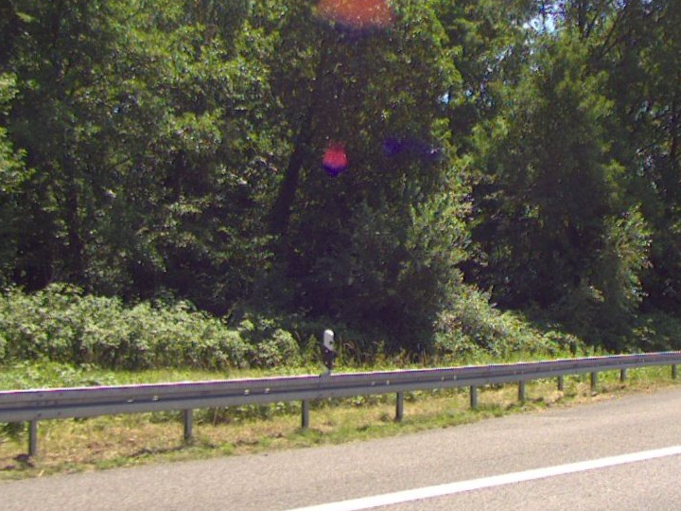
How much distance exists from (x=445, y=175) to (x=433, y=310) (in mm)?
6158

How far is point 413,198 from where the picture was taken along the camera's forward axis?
35.5 meters

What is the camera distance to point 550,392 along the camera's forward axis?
58.2 ft

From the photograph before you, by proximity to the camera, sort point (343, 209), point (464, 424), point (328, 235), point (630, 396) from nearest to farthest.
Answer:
point (464, 424)
point (630, 396)
point (328, 235)
point (343, 209)

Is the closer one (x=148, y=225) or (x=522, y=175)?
(x=148, y=225)

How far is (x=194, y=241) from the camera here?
3577 cm

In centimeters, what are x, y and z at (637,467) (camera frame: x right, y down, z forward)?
(293, 203, 927)

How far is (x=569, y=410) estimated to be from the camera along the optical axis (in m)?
15.3

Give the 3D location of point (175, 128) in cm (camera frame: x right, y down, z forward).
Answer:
(-602, -443, 3430)

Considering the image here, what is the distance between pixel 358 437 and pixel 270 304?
73.3ft

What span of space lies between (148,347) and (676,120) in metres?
43.1

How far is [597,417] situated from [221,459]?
6662mm

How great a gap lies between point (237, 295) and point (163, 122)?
732 centimetres

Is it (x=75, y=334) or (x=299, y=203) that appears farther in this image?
(x=299, y=203)

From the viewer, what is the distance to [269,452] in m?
10.1

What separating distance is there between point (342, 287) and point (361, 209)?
18.3ft

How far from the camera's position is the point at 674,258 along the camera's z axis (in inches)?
1961

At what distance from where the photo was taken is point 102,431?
11.3 m

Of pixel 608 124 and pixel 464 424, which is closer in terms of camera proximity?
pixel 464 424

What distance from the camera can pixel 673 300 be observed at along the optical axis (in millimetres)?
51405

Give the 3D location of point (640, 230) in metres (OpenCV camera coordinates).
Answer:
(12.87, -0.99, 40.95)

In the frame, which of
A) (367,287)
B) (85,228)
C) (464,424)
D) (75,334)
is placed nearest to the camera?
(464,424)

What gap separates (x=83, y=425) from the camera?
11.9 meters
